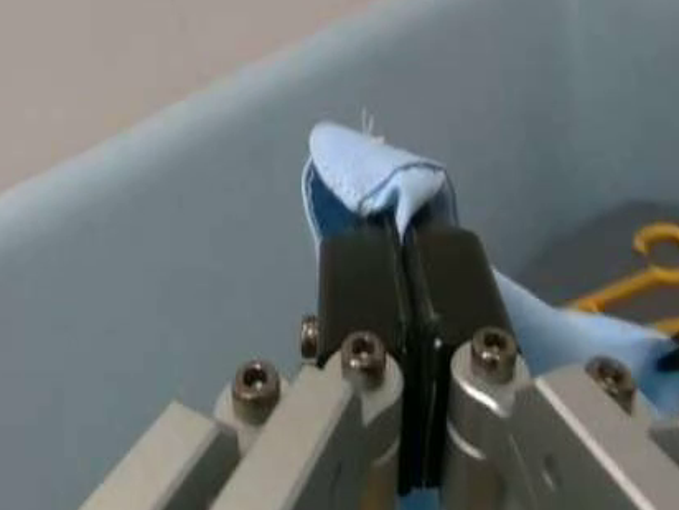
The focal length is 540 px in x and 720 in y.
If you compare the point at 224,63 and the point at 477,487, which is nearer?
the point at 477,487

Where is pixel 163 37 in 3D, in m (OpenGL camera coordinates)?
(-0.236, 0.220, -0.706)

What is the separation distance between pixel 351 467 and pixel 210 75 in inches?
27.89

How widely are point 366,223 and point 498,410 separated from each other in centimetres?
6.1

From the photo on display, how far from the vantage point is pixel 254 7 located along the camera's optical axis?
0.750 meters

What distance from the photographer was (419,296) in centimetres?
11.6

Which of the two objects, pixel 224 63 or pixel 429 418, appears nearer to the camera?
pixel 429 418

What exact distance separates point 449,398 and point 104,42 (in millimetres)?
699

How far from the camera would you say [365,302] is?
0.114 meters

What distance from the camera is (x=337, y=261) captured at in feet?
0.411

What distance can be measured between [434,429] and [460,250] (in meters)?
0.034

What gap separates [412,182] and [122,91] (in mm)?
653

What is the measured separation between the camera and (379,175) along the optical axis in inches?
5.72

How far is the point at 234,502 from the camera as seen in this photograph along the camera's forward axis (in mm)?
68

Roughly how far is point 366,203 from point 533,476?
72 mm

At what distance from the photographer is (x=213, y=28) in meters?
0.731

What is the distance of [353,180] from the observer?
5.88 inches

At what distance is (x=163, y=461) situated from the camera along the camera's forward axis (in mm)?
74

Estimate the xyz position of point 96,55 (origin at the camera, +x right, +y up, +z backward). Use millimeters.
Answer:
(-314, 193, -677)

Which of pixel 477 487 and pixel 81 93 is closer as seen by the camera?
pixel 477 487

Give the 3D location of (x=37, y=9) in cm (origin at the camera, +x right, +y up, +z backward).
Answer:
(-37.2, 22.7, -64.1)
